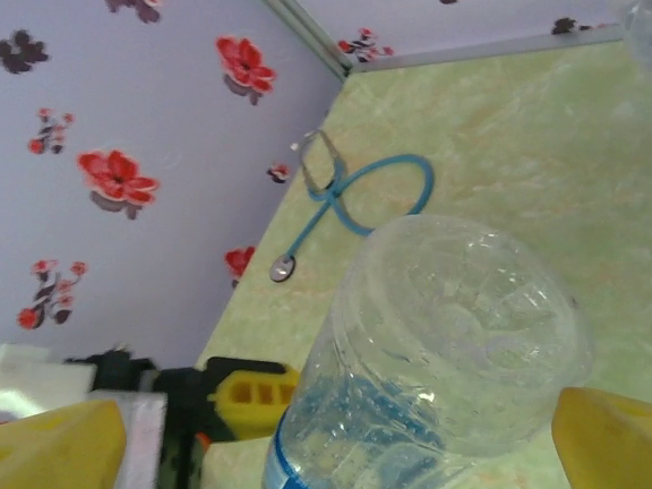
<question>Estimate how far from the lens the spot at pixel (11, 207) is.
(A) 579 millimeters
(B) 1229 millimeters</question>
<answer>(A)</answer>
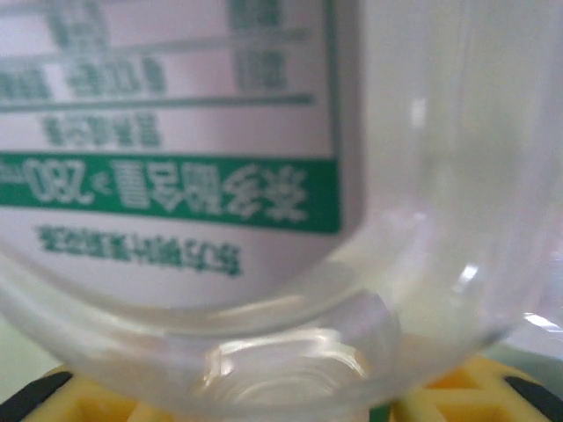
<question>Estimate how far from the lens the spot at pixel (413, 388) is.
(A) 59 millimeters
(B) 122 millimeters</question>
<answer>(A)</answer>
